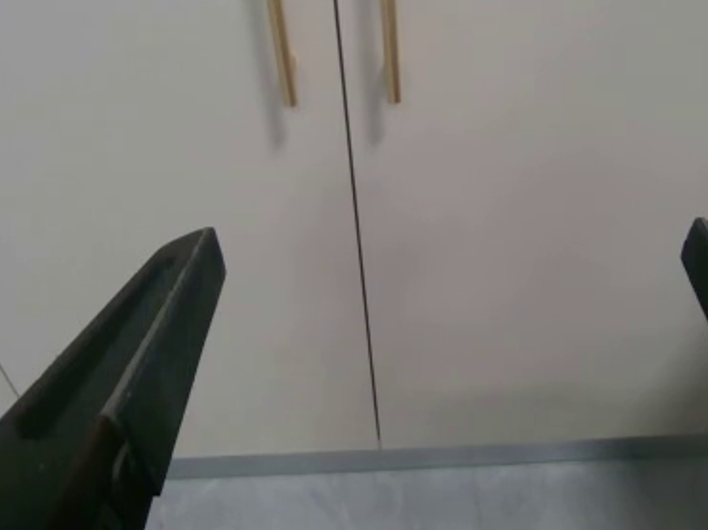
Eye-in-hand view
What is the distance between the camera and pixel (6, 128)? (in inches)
20.1
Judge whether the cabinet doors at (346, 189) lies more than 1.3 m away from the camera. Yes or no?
no
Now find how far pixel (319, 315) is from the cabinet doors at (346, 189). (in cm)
14.8
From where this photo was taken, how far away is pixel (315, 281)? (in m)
0.602
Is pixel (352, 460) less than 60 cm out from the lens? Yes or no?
no
